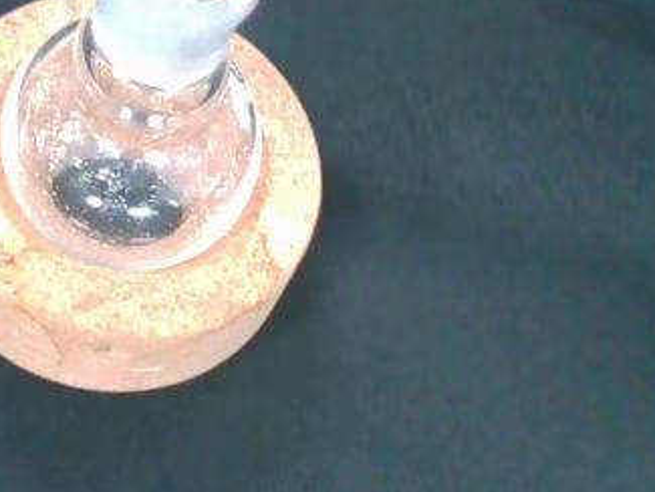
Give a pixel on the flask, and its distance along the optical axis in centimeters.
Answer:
[132, 152], 22.7 centimeters

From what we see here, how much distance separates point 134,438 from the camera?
0.798 ft

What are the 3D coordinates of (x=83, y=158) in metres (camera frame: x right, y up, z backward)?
(-0.045, 0.016, -0.227)

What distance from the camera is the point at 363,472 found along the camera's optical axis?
254 mm

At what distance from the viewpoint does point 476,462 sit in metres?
0.262

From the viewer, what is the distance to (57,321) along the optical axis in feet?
0.722

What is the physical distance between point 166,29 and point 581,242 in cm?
13.2

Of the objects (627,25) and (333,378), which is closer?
(333,378)

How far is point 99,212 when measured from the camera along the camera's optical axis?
228mm

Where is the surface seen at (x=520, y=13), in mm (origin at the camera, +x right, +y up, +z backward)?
(49, 59, -323)

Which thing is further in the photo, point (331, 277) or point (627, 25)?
point (627, 25)

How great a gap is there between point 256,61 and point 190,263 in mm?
50

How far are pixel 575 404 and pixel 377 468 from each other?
50mm

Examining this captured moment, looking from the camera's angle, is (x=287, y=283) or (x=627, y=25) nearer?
(x=287, y=283)

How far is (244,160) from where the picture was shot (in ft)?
0.784

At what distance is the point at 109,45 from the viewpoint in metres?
0.210

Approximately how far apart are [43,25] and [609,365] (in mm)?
145

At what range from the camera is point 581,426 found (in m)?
0.274
